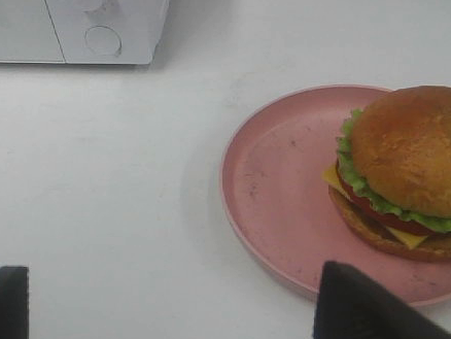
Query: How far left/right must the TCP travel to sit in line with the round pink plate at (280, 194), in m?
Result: right: 0.095
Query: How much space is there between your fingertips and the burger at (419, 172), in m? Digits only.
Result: 0.248
